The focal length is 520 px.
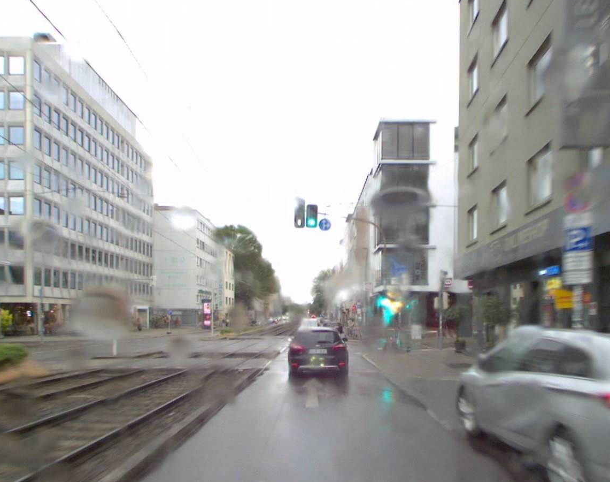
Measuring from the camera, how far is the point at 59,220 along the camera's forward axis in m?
56.4

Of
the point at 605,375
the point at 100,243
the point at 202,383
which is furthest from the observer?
the point at 100,243

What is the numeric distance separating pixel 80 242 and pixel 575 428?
63.8 m

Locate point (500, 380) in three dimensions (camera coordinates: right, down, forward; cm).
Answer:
(219, 153, 558)

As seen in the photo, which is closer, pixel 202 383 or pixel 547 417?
pixel 547 417

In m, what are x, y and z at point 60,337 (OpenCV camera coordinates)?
(-23.17, 9.12, 48.64)

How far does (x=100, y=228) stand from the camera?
223 feet

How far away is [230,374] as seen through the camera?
55.1 feet

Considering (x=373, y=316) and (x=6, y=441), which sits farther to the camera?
(x=373, y=316)

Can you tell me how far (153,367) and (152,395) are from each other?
20.9ft

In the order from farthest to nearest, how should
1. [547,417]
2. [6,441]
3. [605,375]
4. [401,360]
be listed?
[401,360], [6,441], [547,417], [605,375]

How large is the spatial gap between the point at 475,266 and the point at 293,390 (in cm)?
1242

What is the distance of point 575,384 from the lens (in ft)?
13.6

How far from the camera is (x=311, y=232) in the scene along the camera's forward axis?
24190mm

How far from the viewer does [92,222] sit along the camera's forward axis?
64.6 metres

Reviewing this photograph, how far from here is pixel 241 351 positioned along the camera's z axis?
27919 millimetres

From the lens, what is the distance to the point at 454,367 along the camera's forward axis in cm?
1630

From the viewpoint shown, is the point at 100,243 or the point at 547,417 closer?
the point at 547,417

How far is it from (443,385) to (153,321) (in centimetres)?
7161

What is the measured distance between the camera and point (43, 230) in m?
52.9

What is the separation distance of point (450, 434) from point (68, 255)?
5863cm

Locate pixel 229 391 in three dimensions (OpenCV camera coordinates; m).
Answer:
(-1.63, 3.20, 10.78)

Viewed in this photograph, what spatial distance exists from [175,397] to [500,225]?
12575mm
